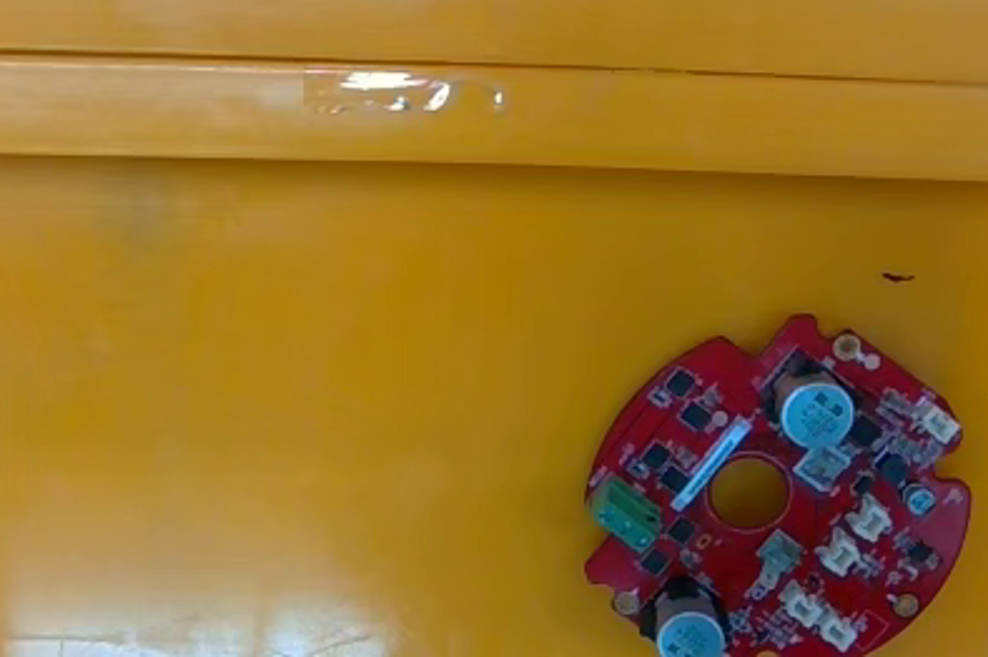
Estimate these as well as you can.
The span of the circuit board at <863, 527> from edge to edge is 0.09 m.
